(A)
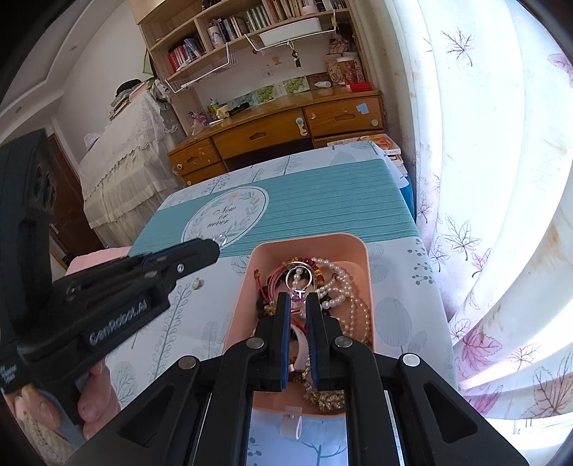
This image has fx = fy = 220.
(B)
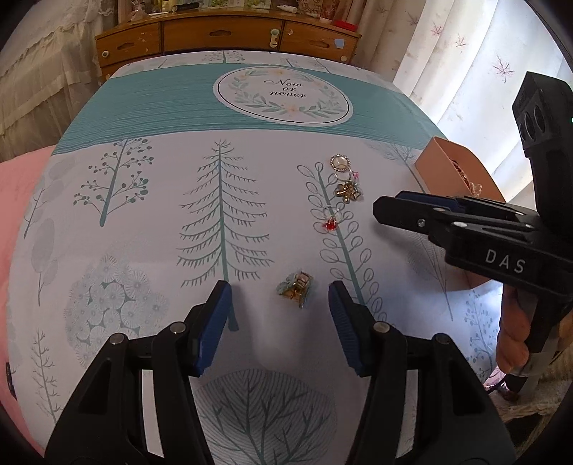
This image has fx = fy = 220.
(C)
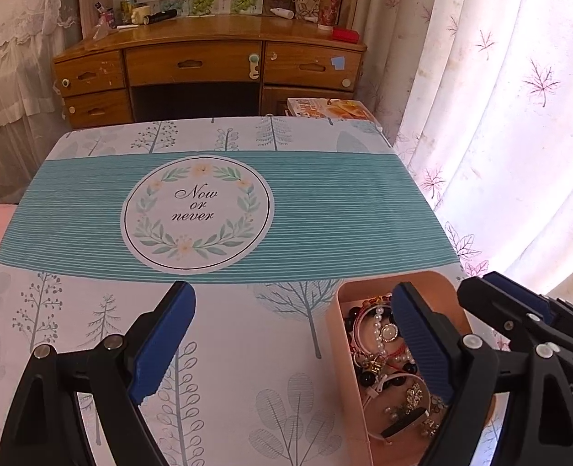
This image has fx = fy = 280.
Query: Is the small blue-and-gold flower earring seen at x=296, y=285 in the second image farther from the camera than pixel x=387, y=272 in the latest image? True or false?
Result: false
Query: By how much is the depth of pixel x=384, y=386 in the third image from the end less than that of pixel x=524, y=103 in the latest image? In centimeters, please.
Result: 20.2
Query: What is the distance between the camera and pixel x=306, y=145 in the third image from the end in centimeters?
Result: 95.4
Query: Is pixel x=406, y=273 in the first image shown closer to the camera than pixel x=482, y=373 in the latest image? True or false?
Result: false
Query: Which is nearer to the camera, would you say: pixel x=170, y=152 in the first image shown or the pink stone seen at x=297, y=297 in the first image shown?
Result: pink stone seen at x=297, y=297 in the first image shown
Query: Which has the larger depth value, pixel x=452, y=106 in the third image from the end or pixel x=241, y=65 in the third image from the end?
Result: pixel x=241, y=65 in the third image from the end
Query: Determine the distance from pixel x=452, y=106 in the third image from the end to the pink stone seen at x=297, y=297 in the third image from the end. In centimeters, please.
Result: 36.8
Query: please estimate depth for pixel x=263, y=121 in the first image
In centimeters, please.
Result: 88.8
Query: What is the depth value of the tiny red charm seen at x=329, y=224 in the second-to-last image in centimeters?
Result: 16.2
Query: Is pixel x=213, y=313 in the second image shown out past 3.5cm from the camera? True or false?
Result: true
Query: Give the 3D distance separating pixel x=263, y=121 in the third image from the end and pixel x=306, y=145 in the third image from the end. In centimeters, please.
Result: 22.8
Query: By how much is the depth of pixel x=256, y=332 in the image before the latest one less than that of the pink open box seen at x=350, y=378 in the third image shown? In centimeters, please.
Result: 8.1
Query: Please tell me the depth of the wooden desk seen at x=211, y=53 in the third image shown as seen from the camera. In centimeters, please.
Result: 74.9
